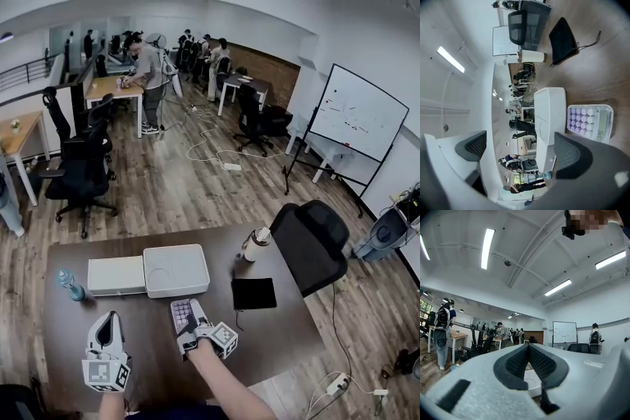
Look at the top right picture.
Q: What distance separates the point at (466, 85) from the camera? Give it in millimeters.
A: 2183
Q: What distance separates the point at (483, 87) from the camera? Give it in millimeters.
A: 2561
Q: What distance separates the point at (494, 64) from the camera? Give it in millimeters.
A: 2733
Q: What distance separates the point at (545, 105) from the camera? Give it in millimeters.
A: 253
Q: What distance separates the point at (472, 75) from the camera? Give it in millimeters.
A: 2445
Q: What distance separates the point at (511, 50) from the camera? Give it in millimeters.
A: 1550
